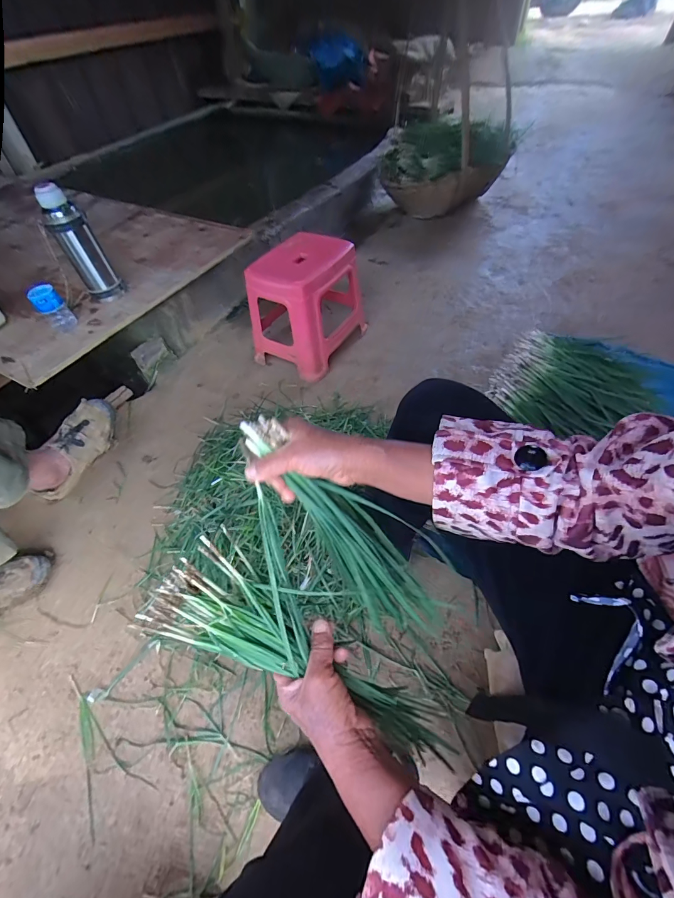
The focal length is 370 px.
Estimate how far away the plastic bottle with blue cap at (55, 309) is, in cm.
101.5
